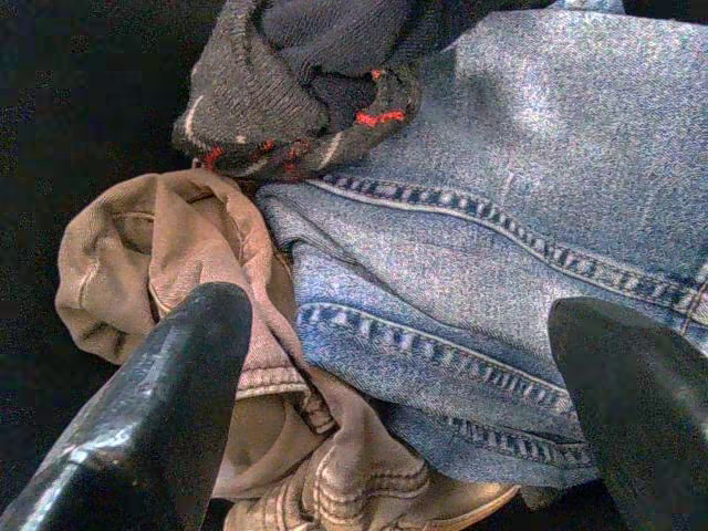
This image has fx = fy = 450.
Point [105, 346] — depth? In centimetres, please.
~15.0 centimetres
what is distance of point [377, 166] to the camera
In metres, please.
~0.180 metres
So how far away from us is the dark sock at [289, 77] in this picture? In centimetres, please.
~14.5 centimetres
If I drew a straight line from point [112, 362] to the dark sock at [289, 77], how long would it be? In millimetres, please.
~114 millimetres
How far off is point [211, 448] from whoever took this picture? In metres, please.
~0.076 metres
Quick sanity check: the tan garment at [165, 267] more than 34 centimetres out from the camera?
no
